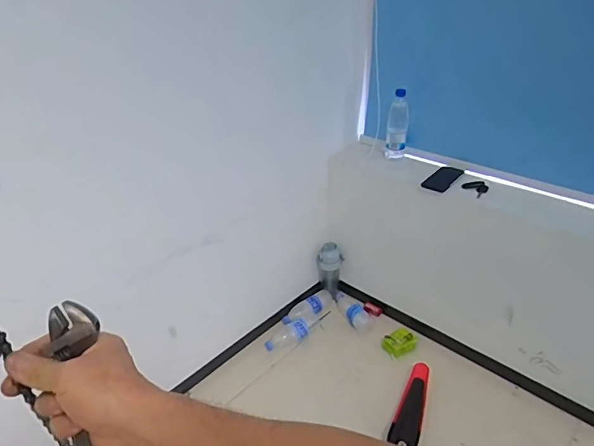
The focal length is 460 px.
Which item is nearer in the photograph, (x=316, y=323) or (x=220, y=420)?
(x=220, y=420)

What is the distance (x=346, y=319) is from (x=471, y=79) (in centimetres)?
88.8

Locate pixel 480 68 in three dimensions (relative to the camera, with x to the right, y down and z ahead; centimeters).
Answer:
(41.9, -35.4, 104.8)

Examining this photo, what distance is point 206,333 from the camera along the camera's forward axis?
1.392 meters

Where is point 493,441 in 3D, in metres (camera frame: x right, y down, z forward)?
(0.528, 0.586, 1.233)

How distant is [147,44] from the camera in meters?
1.395

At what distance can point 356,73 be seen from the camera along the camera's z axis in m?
1.487

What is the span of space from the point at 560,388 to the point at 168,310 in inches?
45.35

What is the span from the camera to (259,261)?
5.026 ft

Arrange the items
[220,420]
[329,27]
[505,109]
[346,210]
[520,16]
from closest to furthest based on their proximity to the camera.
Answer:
[220,420]
[520,16]
[505,109]
[329,27]
[346,210]

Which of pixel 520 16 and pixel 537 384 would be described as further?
pixel 537 384

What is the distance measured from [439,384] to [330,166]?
0.778 meters

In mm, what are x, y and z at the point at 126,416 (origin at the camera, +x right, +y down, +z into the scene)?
(-135, 154, 365)

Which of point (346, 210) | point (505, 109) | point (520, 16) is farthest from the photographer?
point (346, 210)

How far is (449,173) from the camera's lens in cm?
136.4

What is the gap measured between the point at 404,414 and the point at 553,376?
44.9cm

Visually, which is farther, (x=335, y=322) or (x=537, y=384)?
(x=335, y=322)

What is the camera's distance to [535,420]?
50.94 inches

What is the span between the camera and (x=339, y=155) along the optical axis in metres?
1.548

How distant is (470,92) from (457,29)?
18.3 centimetres

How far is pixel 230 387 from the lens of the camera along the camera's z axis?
154.0 centimetres

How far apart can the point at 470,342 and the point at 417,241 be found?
38.3 centimetres

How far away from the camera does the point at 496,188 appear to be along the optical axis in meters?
1.300
